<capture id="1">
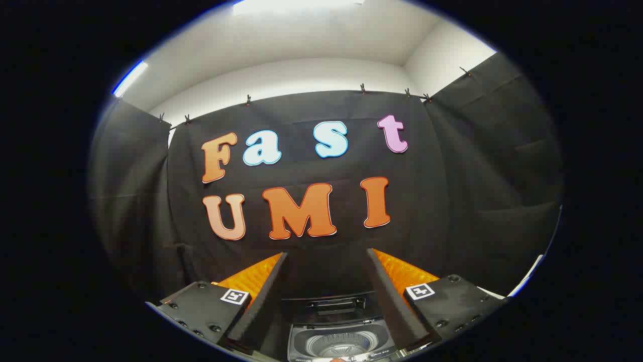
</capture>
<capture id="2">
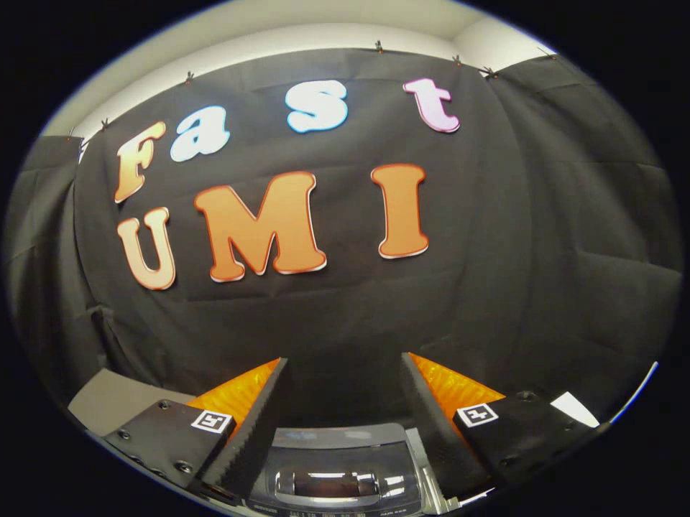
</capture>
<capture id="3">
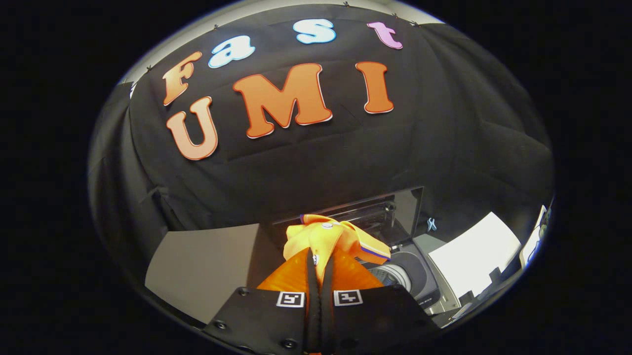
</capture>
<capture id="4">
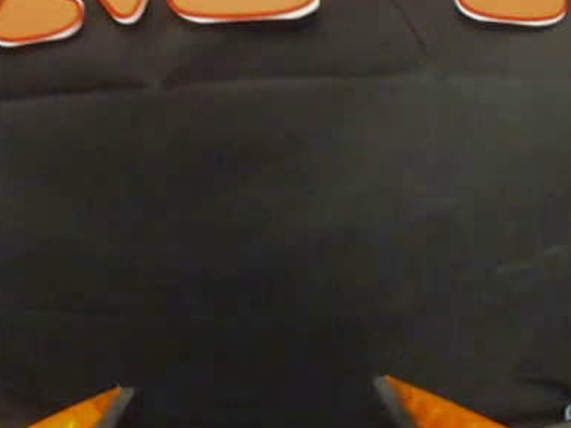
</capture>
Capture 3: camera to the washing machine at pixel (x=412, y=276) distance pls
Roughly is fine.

357 mm.

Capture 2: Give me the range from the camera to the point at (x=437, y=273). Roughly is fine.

Looks like 717 mm.

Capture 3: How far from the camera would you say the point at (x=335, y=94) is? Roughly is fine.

Around 581 mm.

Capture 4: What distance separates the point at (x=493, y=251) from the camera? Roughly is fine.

It's about 675 mm away.

